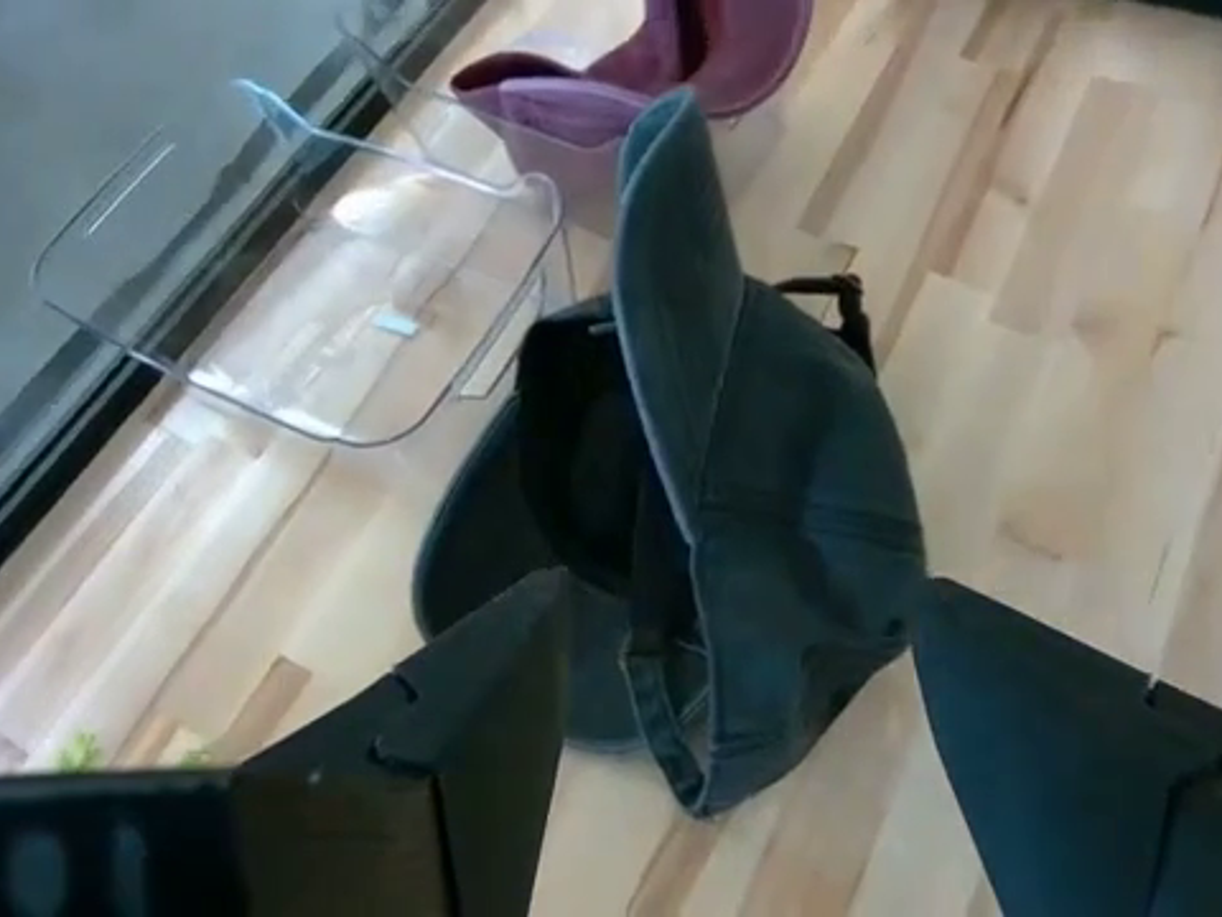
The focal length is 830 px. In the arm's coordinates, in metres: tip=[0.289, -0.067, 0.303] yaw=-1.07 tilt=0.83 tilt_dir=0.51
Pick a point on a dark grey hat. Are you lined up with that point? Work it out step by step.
Dark grey hat: at (696, 449)
Going straight down, the gripper lands at: (712, 803)
Offset right in the picture ≈ -0.005 m
Offset up in the picture ≈ 0.107 m
Picture right, in the arm's axes = (cos(yaw), sin(yaw)) = (cos(-1.07), sin(-1.07)) = (0.480, -0.877)
Picture up, in the arm's axes = (-sin(yaw), cos(yaw)) = (0.877, 0.480)
Move = offset right × picture right + offset up × picture up = -0.005 × (0.480, -0.877) + 0.107 × (0.877, 0.480) = (0.091, 0.056) m
Target = tip + move = (0.289, -0.067) + (0.091, 0.056) = (0.380, -0.011) m
Distance to move = √(0.091² + 0.056²) = 0.107 m
Lined up (within 0.02 m)? 0.107 ≥ 0.02, so no
